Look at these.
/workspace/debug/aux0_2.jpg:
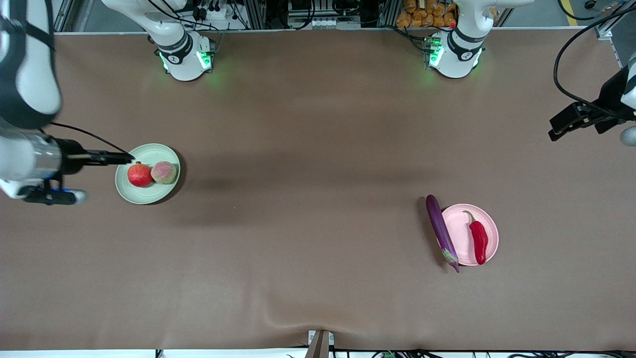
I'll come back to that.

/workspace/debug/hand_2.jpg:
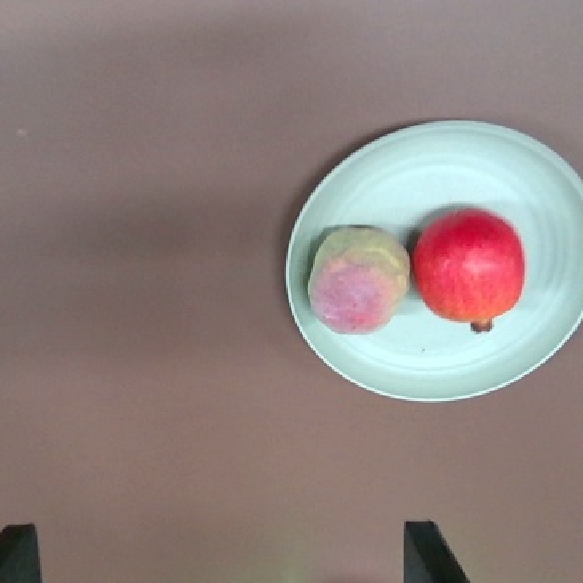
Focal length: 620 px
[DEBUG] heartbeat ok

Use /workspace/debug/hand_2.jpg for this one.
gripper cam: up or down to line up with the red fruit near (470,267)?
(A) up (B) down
(A) up
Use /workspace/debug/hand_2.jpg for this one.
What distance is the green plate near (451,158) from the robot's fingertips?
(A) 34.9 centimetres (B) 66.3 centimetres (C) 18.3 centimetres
(A) 34.9 centimetres
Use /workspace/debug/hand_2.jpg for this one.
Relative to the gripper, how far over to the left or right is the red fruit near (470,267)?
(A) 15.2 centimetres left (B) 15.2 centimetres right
(B) 15.2 centimetres right
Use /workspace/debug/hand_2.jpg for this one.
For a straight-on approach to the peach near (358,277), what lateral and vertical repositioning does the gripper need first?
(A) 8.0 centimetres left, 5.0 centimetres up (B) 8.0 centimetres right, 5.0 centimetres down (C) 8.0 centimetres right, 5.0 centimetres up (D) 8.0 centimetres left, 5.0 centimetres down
(C) 8.0 centimetres right, 5.0 centimetres up
